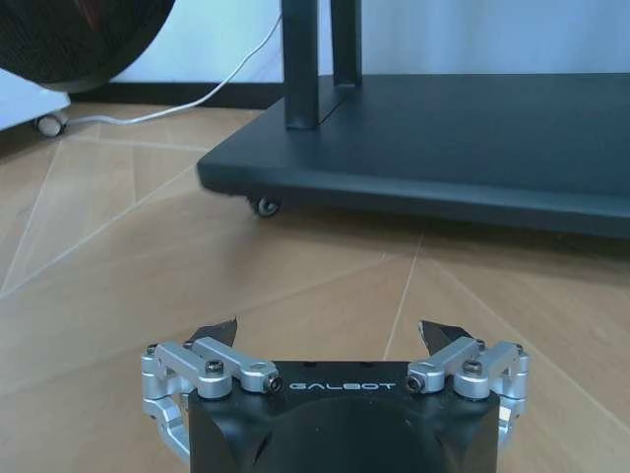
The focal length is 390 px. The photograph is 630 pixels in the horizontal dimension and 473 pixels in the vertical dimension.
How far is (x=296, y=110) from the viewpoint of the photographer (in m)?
0.470

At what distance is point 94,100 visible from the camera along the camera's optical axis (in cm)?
103.4

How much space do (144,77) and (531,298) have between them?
0.974m

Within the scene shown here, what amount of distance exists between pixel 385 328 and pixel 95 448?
0.226m

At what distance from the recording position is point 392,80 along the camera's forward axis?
643 millimetres

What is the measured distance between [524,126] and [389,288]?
25.1cm

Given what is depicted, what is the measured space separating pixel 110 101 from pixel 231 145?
2.461 feet

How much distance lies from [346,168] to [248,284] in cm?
15.1

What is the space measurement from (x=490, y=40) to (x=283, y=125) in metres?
0.401

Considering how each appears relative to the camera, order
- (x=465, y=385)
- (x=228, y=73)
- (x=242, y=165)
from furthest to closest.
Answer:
(x=228, y=73) → (x=242, y=165) → (x=465, y=385)

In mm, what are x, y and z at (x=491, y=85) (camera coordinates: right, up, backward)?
(271, 231, -570)

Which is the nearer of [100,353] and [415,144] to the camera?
[100,353]

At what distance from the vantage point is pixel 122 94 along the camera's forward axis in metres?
0.991

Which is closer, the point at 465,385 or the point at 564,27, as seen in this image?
the point at 465,385

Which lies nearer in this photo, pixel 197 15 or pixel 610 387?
pixel 610 387

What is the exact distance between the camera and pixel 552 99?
49.4 centimetres

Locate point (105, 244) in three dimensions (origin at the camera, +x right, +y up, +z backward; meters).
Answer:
(-0.248, -0.006, -0.465)

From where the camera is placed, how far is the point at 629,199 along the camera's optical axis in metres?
0.295

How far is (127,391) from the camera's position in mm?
292

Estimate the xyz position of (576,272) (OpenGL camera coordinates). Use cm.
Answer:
(24.6, -3.0, -35.3)

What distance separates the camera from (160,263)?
16.68 inches

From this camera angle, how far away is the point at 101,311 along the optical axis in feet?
1.208

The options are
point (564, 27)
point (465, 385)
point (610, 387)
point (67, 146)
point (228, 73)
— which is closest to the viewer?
point (465, 385)
